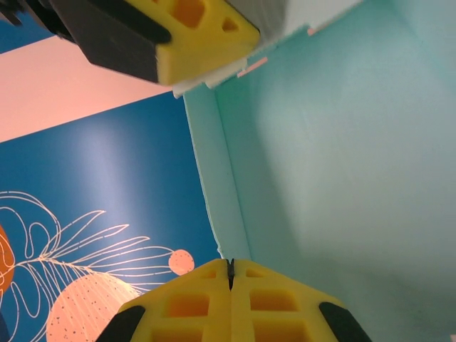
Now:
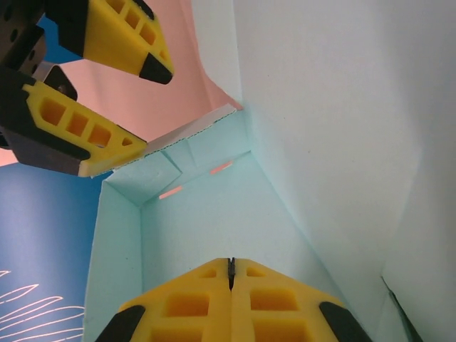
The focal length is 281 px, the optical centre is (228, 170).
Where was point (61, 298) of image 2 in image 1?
[148, 238]
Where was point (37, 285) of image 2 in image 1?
[128, 225]
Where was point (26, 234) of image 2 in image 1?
[116, 179]
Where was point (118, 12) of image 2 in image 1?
out of view
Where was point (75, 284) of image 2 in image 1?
[160, 227]
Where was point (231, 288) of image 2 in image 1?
on the gripper
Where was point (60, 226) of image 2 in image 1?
[145, 173]
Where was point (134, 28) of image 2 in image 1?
out of view
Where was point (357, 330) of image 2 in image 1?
on the gripper
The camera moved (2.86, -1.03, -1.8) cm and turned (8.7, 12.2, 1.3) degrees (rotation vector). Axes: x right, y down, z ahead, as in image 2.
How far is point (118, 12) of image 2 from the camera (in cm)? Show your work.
Same point in image 1: out of view, so can't triangulate
Depth ≈ 15.9 cm
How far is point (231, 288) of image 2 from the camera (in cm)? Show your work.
Same point in image 1: it moves with the camera, so can't triangulate
Depth ≈ 7.1 cm
